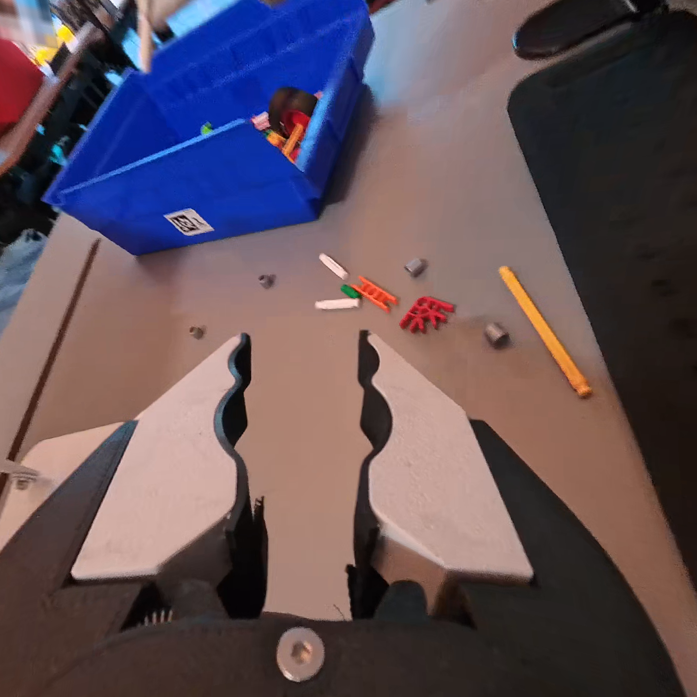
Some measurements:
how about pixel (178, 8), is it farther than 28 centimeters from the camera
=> No
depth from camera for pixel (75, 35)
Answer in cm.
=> 231.8 centimeters
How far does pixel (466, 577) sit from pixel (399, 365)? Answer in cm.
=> 6.1 centimeters
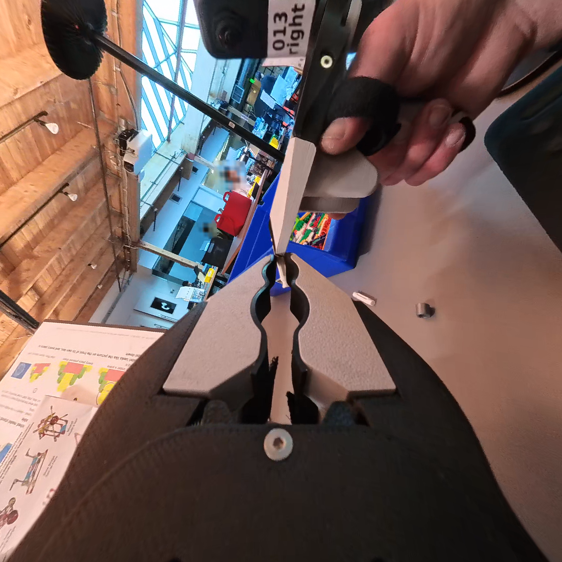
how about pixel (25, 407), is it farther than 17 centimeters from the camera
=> Yes
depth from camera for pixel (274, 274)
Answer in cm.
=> 13.0 centimeters
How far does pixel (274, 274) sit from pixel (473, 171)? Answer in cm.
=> 19.9 centimeters
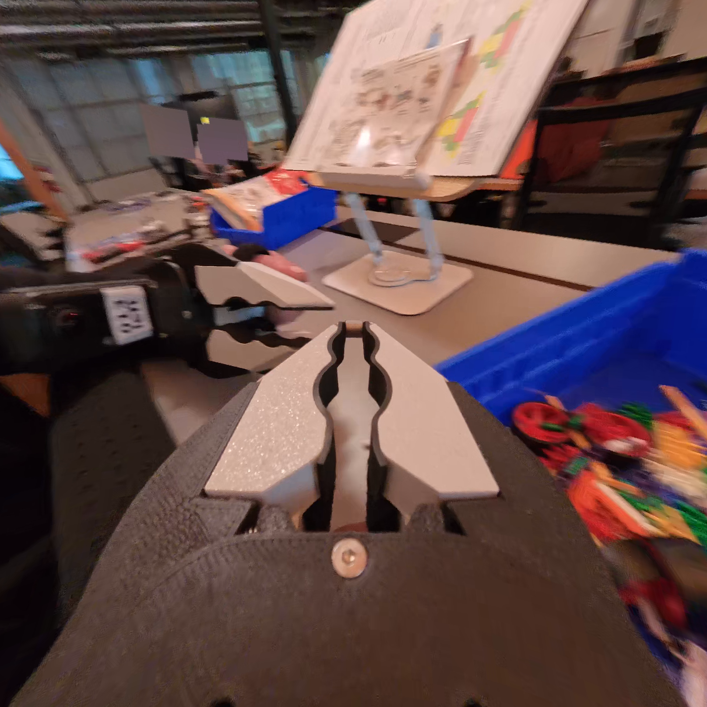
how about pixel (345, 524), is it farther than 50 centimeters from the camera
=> No
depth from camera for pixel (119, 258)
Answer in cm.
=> 92.0 centimeters
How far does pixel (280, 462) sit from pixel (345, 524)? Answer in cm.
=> 18.8 centimeters
